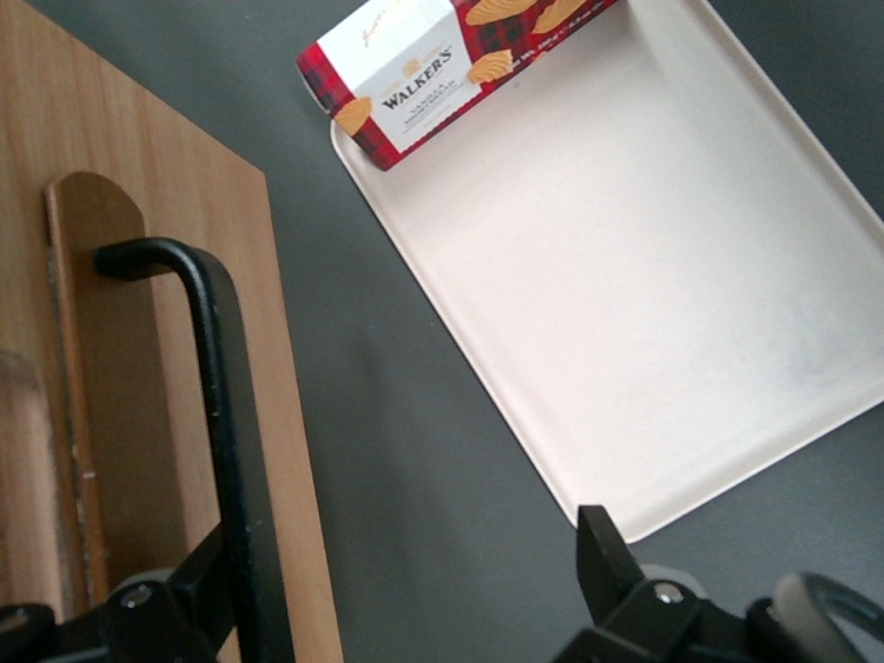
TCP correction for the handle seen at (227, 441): 4 centimetres left and 3 centimetres up
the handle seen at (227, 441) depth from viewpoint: 12 centimetres
